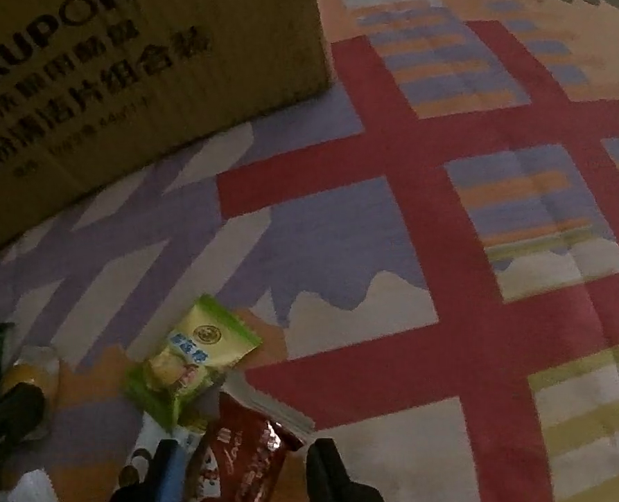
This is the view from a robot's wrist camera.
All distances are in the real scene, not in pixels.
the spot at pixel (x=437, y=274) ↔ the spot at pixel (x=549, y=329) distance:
4.5 centimetres.
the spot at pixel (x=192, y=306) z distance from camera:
15.2 centimetres.
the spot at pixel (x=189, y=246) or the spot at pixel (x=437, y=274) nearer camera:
The spot at pixel (x=437, y=274).
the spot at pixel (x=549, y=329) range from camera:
13.0 centimetres.
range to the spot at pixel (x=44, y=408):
13.7 centimetres.
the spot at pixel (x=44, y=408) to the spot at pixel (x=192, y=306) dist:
7.5 centimetres.
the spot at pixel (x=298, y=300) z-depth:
14.9 centimetres.
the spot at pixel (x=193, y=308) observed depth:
15.1 centimetres.
